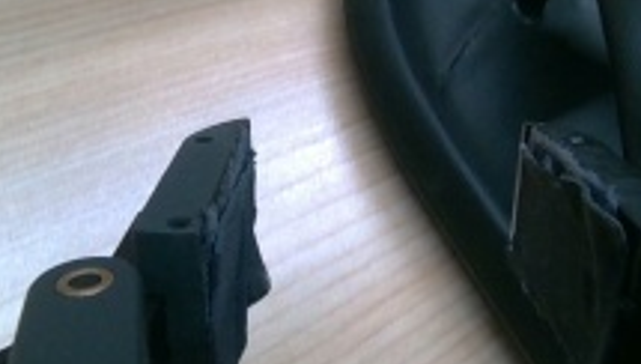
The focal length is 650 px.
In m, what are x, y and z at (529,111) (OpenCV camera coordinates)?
(0.065, -0.022, 0.200)

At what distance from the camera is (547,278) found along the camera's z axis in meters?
0.10

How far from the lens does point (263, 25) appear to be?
0.642 feet

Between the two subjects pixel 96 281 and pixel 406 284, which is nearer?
pixel 96 281

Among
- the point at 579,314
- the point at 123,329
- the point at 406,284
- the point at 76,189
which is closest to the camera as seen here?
the point at 123,329

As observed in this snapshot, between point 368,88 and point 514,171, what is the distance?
4.8 centimetres

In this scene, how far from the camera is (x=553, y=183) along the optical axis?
96mm

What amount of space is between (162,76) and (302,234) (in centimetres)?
5.8

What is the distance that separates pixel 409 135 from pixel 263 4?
6.3 cm

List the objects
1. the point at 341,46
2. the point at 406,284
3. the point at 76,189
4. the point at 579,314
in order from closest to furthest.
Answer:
the point at 579,314, the point at 76,189, the point at 406,284, the point at 341,46

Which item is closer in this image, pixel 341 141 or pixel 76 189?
pixel 76 189

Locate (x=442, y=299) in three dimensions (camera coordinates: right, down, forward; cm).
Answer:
(3.4, 3.3, 18.2)

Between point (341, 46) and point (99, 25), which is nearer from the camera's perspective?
point (99, 25)

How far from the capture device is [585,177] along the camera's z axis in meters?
0.09

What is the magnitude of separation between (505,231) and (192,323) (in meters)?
0.11

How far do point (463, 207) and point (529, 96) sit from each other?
0.05m

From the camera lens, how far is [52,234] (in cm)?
15.4

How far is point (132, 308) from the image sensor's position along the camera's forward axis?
69 millimetres

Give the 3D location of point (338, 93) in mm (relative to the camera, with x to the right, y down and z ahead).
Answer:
(6, -27, 196)

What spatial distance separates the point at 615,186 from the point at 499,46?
0.425 ft

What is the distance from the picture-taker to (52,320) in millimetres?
67

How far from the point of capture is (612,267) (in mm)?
79

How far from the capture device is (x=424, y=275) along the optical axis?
18.3cm
